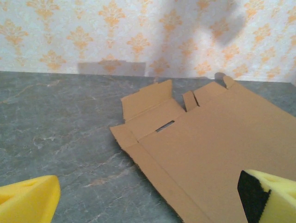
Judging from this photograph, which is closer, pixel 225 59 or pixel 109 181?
pixel 109 181

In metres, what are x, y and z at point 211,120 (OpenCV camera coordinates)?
(0.163, 0.021, 0.453)

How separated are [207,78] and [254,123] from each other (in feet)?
0.67

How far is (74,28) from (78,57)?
0.243 ft

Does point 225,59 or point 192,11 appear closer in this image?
point 192,11

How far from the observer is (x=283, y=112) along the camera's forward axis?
538mm

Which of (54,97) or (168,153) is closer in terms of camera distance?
(168,153)

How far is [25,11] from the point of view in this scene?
376 mm

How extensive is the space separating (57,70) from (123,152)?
297 mm

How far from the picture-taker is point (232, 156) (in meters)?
0.38

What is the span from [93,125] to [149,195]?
0.18 meters

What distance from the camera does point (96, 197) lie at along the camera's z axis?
278mm

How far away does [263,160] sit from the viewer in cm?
38.8

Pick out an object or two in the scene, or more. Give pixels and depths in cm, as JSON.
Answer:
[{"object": "paper box", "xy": [208, 144], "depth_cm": 39.5}]

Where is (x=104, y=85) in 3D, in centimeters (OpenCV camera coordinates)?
(-10.8, -7.0, 48.0)

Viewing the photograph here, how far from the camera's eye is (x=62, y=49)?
0.44 metres

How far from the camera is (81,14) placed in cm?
39.9

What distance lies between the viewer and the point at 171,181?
31.4 cm
